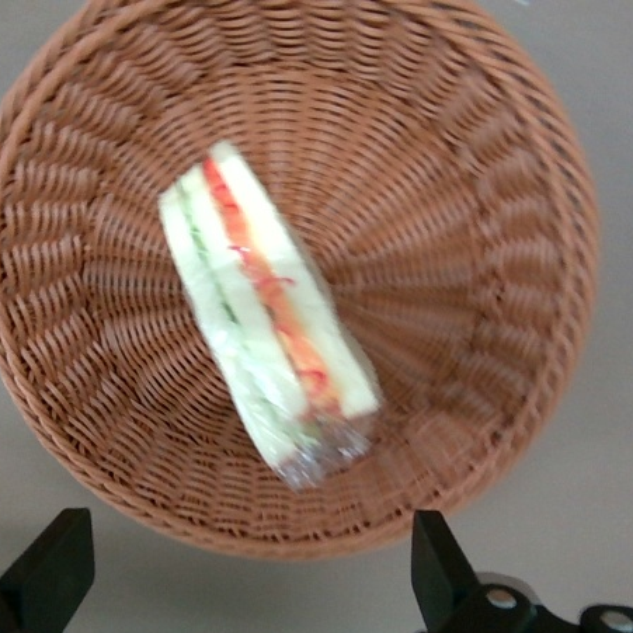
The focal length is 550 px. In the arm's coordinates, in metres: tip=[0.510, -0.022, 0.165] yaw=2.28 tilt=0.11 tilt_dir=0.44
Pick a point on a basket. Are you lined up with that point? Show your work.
Basket: at (397, 127)
Spot straight below the gripper: (265, 463)
Error right in the image ≈ 0.061 m
Error up in the image ≈ 0.126 m
Image right, in the arm's axes = (cos(yaw), sin(yaw)) = (cos(2.28), sin(2.28)) = (-0.651, 0.759)
Image up, in the arm's axes = (-sin(yaw), cos(yaw)) = (-0.759, -0.651)
Move = error right × image right + error up × image up = 0.061 × (-0.651, 0.759) + 0.126 × (-0.759, -0.651) = (-0.135, -0.036) m
New position = tip + move = (0.510, -0.022) + (-0.135, -0.036) = (0.375, -0.058) m
Distance to move = √((-0.135)² + (-0.036)²) = 0.140 m
Lined up (within 0.02 m)? 0.140 ≥ 0.02, so no
